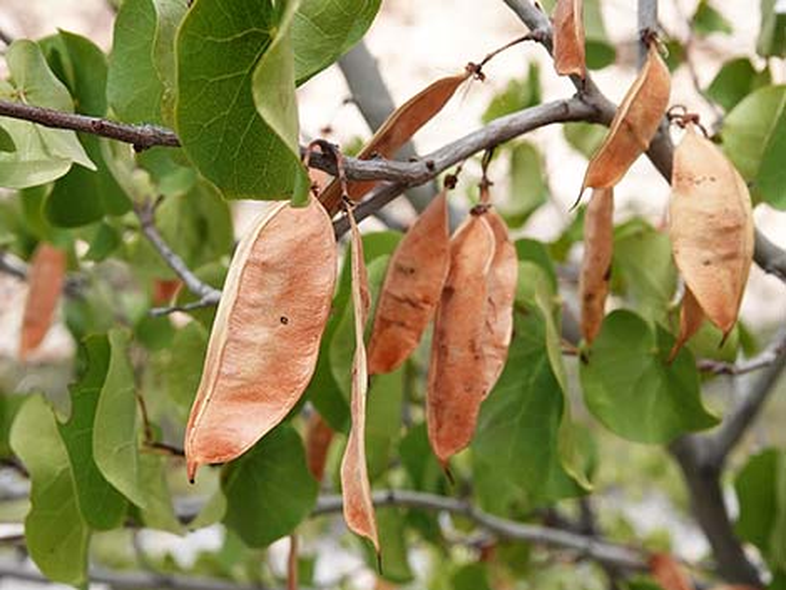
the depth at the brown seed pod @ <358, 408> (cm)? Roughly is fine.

36cm.

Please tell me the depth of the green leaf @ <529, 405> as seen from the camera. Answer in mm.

495mm.

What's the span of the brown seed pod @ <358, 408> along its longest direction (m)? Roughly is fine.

0.07m.

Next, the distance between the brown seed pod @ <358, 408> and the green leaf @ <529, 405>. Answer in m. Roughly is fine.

0.14m.

